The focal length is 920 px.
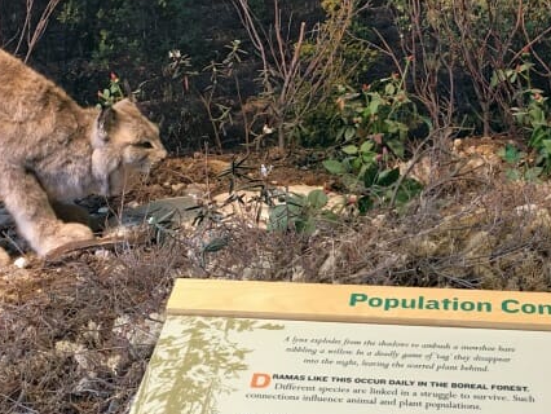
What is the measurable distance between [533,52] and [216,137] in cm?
200

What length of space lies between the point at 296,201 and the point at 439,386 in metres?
1.85

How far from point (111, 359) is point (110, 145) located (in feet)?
4.29

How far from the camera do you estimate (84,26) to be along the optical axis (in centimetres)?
573

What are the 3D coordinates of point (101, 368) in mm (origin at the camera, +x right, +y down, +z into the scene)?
(-649, 607, 3577)

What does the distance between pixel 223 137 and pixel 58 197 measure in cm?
136

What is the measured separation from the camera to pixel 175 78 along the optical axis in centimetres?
571

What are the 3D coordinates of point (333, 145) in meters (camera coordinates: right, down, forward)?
(0.35, -0.37, 5.57)

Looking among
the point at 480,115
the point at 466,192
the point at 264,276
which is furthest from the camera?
the point at 480,115

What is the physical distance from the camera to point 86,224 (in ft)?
15.9

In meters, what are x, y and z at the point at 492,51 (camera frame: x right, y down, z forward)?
(1.31, -0.95, 5.48)

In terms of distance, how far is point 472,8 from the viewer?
17.9 feet

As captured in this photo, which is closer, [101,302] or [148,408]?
[148,408]

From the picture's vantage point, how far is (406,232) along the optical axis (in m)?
3.88

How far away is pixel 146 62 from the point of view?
18.7 feet

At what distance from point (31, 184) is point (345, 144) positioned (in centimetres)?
178

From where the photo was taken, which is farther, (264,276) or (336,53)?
(336,53)

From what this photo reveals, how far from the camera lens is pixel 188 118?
5.75 meters

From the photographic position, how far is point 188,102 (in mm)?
5739

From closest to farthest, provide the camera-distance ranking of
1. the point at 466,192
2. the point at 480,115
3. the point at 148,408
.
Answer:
1. the point at 148,408
2. the point at 466,192
3. the point at 480,115

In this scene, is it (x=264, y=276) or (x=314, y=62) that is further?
(x=314, y=62)

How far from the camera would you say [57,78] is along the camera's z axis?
227 inches

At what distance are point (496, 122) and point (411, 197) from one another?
1423 millimetres
